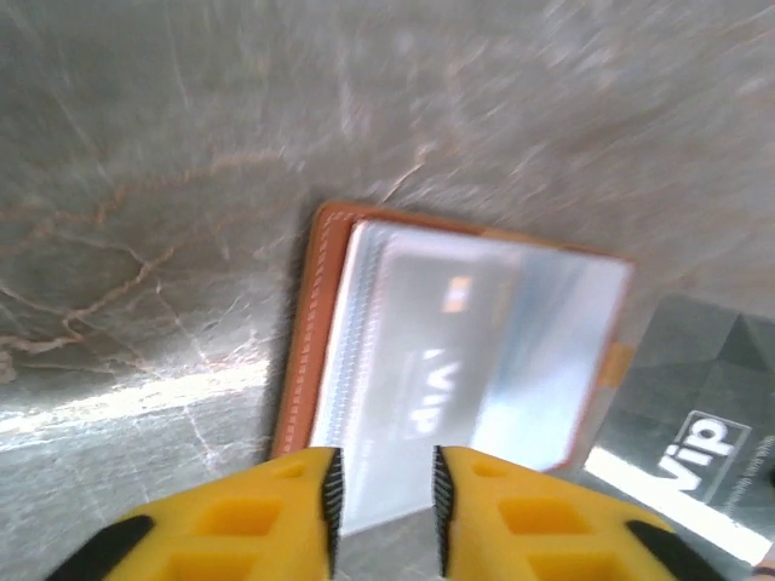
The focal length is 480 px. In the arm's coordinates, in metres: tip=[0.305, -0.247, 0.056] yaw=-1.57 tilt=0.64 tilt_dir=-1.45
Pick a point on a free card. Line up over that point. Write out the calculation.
Free card: at (690, 418)
Going straight down, the gripper lands at: (293, 377)
Offset right in the image ~ 0.084 m
Offset up in the image ~ -0.014 m
Image right, in the arm's axes = (cos(yaw), sin(yaw)) = (cos(-1.57), sin(-1.57)) = (0.001, -1.000)
Image up, in the arm's axes = (-sin(yaw), cos(yaw)) = (1.000, 0.001)
Move = offset right * image right + offset up * image up = 0.084 * (0.001, -1.000) + (-0.014) * (1.000, 0.001) = (-0.014, -0.084) m
Target = tip + move = (0.305, -0.247) + (-0.014, -0.084) = (0.291, -0.331) m
Distance to move = sqrt((-0.014)**2 + (-0.084)**2) = 0.085 m
Lined up to begin with (within 0.02 m)? 0.085 >= 0.02, so no
